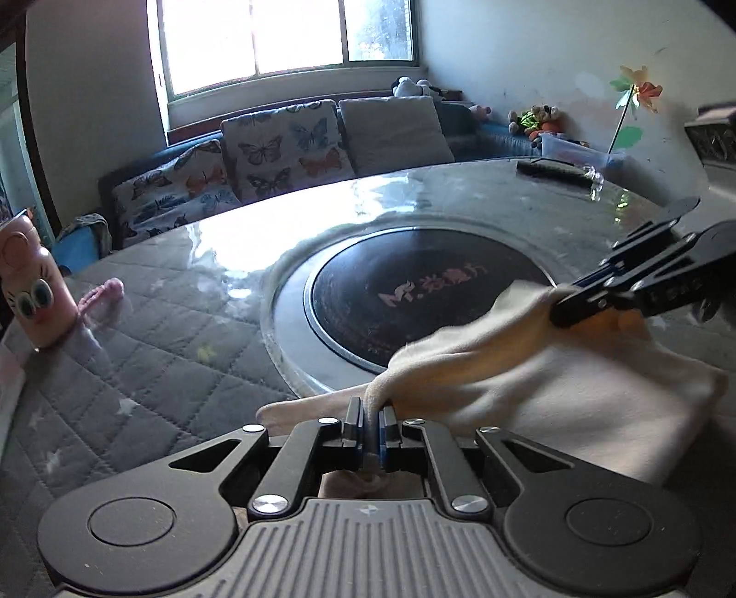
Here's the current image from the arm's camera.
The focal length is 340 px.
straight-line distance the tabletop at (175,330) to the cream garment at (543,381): 29.2 centimetres
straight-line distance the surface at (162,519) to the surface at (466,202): 49.8 centimetres
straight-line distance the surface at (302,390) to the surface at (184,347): 12.1 centimetres
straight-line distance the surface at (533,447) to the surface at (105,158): 211.5 centimetres
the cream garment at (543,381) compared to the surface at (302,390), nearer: the cream garment at (543,381)
